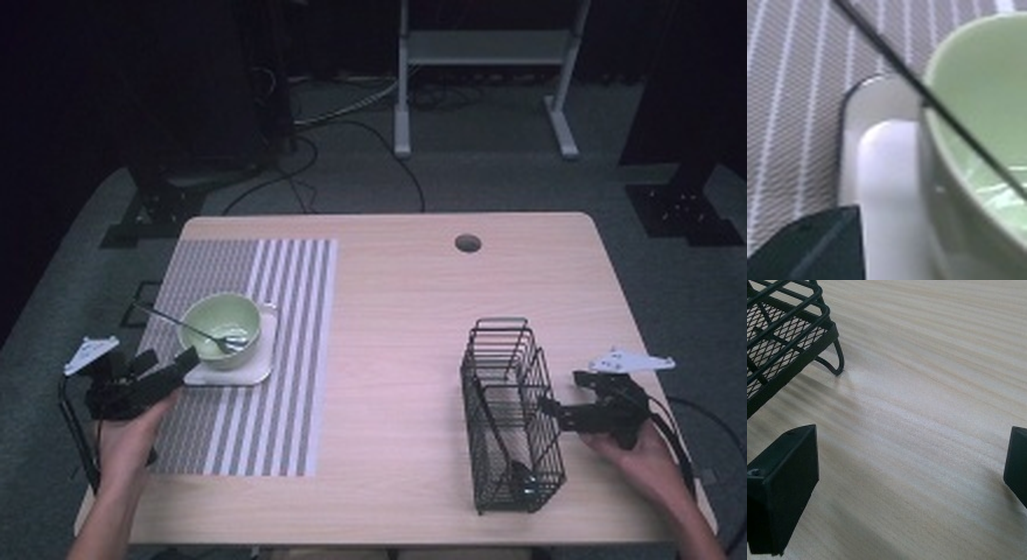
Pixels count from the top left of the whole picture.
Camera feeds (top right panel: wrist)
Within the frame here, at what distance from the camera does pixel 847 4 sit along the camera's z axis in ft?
0.46

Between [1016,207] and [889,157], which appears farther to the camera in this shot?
[889,157]

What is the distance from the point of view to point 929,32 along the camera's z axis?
312 mm

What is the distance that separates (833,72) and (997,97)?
0.09 meters

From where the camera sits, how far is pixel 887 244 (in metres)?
0.20

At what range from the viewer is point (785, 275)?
7.5 cm

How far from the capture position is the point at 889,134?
9.59 inches

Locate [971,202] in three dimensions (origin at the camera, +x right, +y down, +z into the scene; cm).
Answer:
(1.8, 1.3, 13.3)

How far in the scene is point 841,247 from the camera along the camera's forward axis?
0.288ft

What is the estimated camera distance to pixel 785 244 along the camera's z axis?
84 mm

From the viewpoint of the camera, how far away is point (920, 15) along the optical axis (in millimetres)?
323

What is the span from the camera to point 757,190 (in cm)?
21.5

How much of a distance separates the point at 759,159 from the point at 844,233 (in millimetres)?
142

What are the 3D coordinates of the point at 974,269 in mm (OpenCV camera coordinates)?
(21, 31, 147)

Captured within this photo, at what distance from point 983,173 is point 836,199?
51 millimetres

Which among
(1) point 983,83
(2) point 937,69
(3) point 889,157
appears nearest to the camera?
(2) point 937,69

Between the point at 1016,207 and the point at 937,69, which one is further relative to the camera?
the point at 1016,207

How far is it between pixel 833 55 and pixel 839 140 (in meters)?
0.07

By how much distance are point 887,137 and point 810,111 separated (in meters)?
0.03

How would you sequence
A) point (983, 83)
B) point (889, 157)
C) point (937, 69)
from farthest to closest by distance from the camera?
point (889, 157) → point (983, 83) → point (937, 69)

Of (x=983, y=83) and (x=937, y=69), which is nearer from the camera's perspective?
(x=937, y=69)

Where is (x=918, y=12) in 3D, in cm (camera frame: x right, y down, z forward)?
(1.7, -6.4, 32.4)
